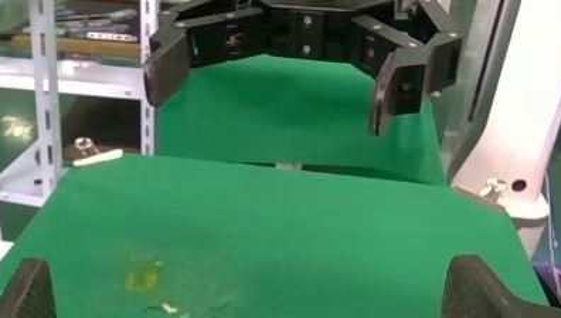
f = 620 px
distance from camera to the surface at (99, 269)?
Approx. 24.8 inches

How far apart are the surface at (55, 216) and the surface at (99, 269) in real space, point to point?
Approx. 4.5 inches

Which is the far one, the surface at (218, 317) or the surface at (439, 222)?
The surface at (439, 222)

